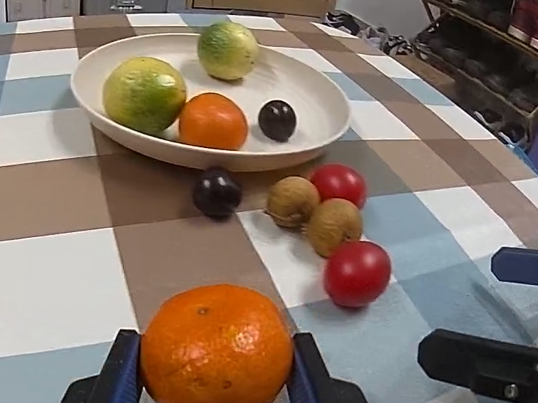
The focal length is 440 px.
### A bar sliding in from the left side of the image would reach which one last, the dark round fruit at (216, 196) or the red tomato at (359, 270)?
The red tomato.

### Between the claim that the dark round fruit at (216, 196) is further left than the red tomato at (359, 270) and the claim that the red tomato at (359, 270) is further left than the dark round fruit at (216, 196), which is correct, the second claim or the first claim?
The first claim.

